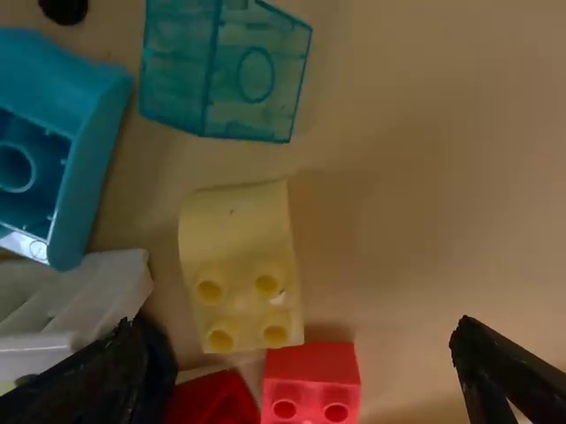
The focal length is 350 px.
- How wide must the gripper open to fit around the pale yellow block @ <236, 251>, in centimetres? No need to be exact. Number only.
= 3
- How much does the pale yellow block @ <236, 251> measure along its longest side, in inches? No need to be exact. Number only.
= 2
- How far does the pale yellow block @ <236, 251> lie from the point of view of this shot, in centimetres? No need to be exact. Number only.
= 11
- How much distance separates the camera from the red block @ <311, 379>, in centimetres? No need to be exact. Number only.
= 11
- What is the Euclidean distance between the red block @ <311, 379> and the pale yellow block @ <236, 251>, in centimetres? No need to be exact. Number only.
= 5
